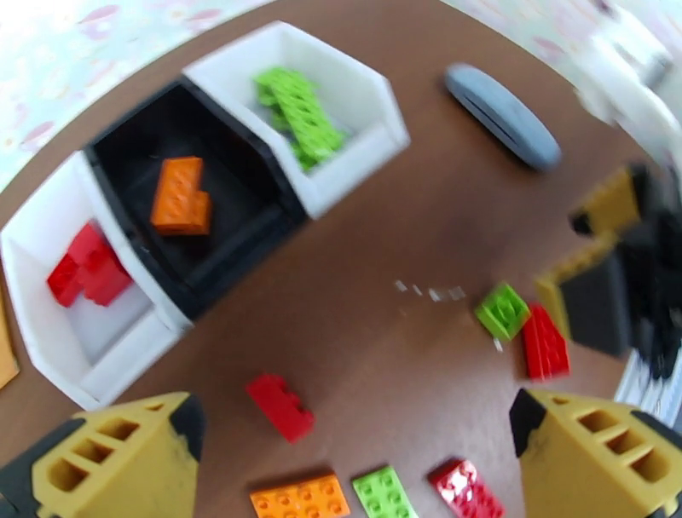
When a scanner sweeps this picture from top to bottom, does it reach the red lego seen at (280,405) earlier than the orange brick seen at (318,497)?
Yes.
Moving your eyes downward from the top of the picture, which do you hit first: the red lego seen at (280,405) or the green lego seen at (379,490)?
The red lego.
